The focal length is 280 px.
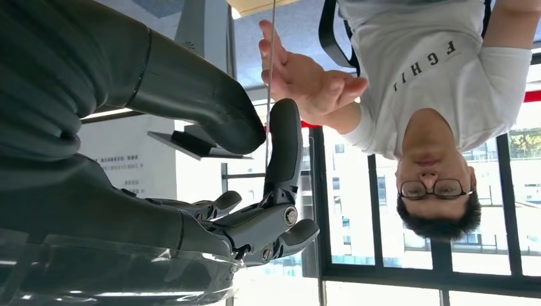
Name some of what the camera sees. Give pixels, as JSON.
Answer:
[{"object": "card", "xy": [271, 58]}]

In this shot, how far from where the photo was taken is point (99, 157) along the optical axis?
3.702 metres

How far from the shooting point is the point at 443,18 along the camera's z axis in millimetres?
692
